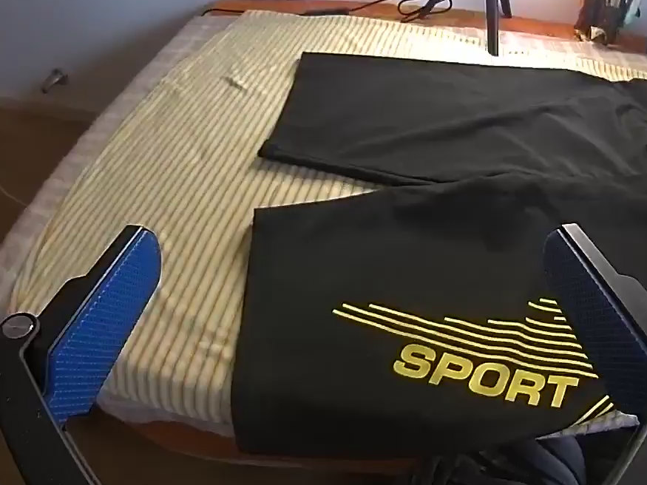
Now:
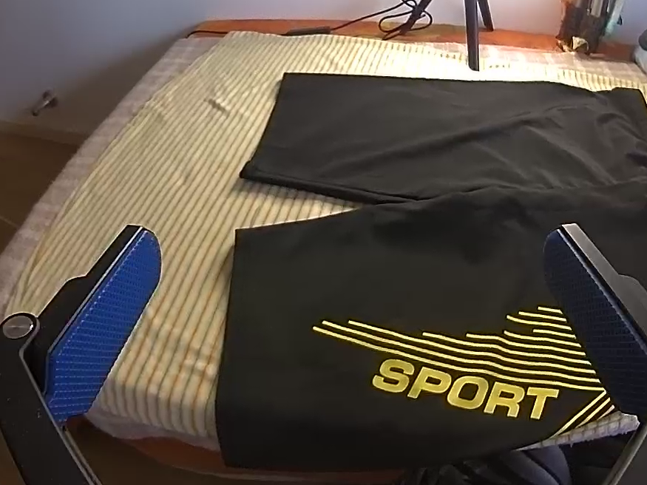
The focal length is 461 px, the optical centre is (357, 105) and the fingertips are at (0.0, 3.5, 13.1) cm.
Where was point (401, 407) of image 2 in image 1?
[422, 393]
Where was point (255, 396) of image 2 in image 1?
[272, 380]
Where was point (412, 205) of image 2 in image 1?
[434, 187]
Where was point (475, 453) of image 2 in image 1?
[493, 442]
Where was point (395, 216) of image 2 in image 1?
[417, 198]
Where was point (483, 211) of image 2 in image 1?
[506, 196]
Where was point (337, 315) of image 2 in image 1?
[358, 298]
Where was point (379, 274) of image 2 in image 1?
[400, 258]
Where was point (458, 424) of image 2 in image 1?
[479, 411]
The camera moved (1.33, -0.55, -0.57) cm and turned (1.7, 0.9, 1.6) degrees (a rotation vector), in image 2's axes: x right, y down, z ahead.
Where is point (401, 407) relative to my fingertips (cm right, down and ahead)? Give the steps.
In image 1: (422, 393)
Lens distortion: too large to triangulate
Depth by eye ≈ 24.1 cm
Right of the camera ≈ 2.8 cm
Down from the camera ≈ 18.7 cm
Offset = (right, down, depth) - fingertips = (2.8, 18.7, 24.1) - (0.0, 3.5, 13.1) = (2.8, 15.2, 11.0) cm
Between the fingers? no
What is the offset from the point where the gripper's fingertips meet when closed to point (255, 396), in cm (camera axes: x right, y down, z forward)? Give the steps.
In image 1: (272, 380)
Lens distortion: too large to triangulate
Depth by eye ≈ 24.4 cm
Right of the camera ≈ -6.4 cm
Down from the camera ≈ 18.4 cm
Offset = (right, down, depth) - fingertips = (-6.4, 18.4, 24.4) - (0.0, 3.5, 13.1) = (-6.4, 14.9, 11.3) cm
Between the fingers? no
